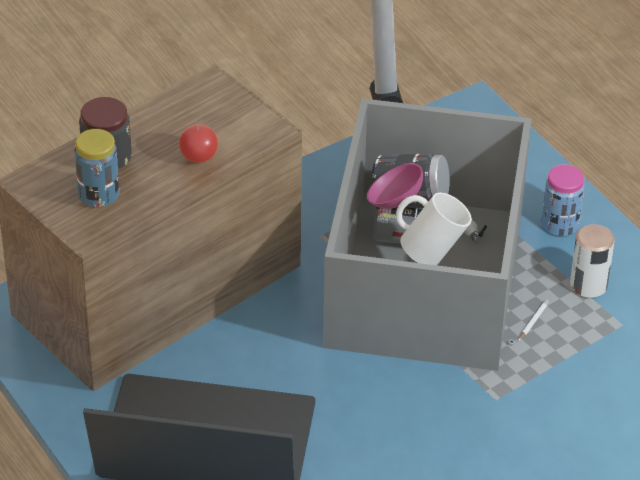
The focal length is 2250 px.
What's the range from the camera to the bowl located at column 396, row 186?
roughly 389 cm

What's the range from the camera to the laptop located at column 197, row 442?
roughly 348 cm

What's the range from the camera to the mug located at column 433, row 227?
roughly 377 cm

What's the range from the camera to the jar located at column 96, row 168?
roughly 355 cm

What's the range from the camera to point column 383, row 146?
roughly 402 cm

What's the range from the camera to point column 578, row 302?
roughly 392 cm

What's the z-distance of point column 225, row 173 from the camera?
roughly 368 cm

